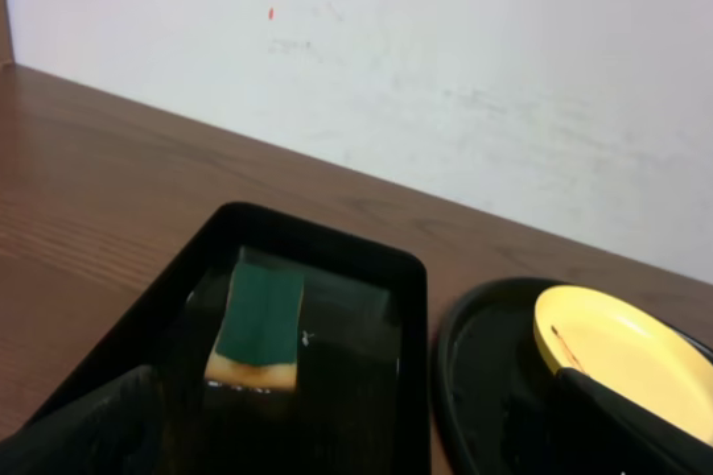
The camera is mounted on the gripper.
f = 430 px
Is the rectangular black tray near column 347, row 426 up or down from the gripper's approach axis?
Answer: Move the gripper down.
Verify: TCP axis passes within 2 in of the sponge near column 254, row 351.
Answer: no
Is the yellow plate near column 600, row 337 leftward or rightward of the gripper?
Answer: Easy: right.
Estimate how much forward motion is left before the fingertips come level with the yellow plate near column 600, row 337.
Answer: 27.1 cm more.
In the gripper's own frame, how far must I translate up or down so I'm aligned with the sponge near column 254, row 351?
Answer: You'd move 10.9 cm down.
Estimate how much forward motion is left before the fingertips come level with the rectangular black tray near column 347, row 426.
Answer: About 12.1 cm along the axis.
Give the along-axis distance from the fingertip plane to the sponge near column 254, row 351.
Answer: Roughly 13.8 cm ahead of the tips.
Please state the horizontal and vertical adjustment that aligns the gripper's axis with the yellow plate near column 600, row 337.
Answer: Shift 24.4 cm right and 20.6 cm down.
